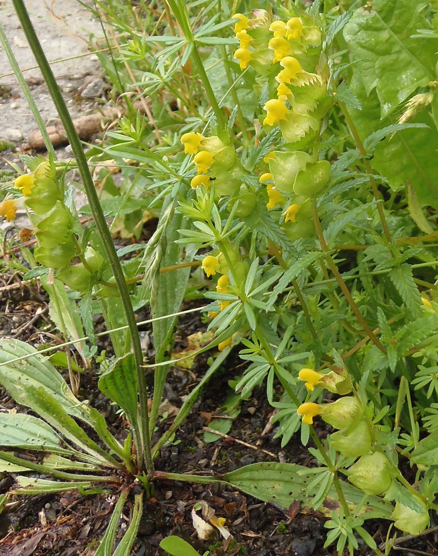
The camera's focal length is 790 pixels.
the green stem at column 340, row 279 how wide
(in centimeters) 0.2
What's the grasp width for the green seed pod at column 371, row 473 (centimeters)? 1.3
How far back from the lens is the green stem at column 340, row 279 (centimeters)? 27.4
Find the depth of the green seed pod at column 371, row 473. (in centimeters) 26.0
